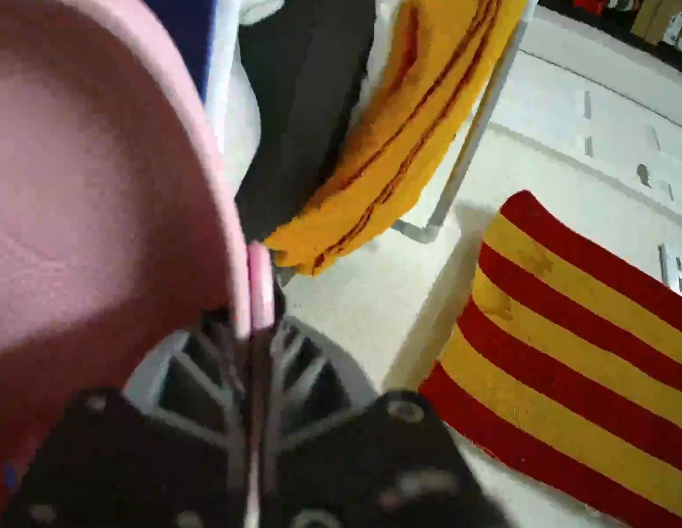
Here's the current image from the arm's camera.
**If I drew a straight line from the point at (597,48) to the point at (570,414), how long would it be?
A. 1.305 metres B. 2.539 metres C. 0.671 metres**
A

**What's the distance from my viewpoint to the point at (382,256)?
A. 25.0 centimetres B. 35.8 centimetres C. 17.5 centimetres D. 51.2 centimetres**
D

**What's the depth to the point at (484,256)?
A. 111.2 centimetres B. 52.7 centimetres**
B

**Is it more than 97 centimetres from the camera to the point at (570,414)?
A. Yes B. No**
B

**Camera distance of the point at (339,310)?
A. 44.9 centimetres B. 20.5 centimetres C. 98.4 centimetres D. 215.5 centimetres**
A

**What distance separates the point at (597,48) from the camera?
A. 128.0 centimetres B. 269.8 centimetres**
A

